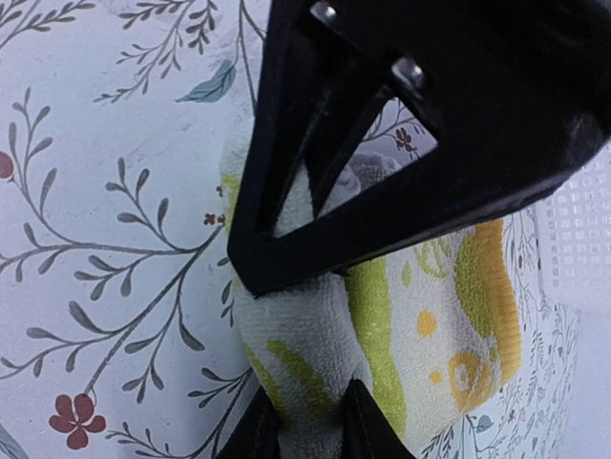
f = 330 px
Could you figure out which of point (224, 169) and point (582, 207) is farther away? point (582, 207)
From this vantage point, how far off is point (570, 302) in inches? roughly 8.4 inches
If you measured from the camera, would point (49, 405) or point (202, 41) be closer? point (49, 405)
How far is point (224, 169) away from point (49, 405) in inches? roughly 3.7 inches
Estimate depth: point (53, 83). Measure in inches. roughly 2.9 inches
